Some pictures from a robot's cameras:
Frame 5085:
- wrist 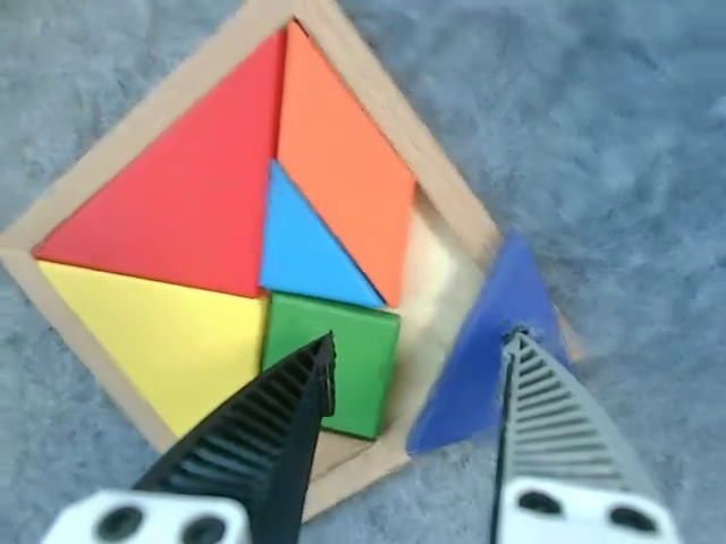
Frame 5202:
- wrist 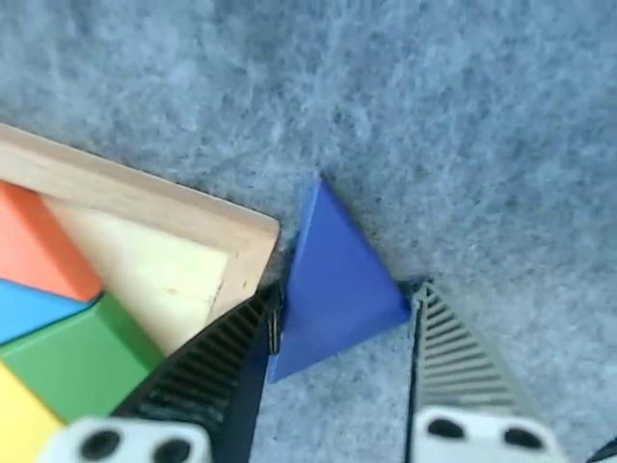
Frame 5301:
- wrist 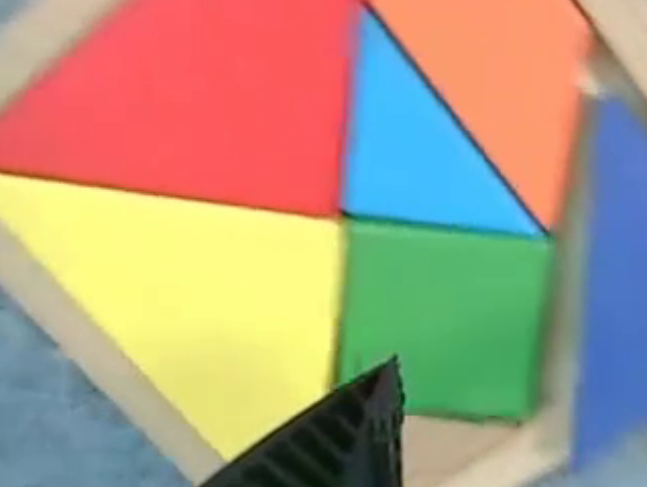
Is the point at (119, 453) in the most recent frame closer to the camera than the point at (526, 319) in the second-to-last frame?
No
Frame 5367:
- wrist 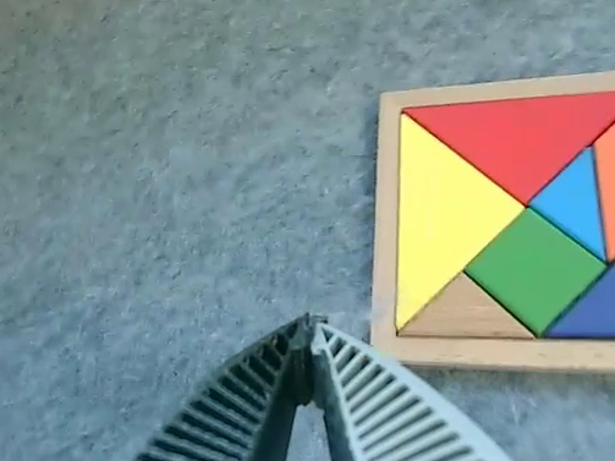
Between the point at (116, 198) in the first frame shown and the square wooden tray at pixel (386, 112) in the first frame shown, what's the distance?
7.0 cm
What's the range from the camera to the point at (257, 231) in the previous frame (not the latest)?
15.8 cm
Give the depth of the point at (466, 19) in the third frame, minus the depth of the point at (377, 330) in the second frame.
2.0 cm
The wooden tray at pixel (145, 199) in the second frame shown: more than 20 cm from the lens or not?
No
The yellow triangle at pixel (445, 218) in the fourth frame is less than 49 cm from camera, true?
Yes
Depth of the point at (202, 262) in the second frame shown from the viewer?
11.3 cm
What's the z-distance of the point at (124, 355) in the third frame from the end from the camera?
11.6 cm
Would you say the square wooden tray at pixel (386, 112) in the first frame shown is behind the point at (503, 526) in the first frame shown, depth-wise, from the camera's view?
Yes
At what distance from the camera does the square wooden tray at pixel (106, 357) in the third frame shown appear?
17.4 cm
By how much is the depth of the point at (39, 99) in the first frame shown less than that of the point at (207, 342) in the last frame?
9.2 cm
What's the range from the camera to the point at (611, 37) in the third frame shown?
13.8 cm
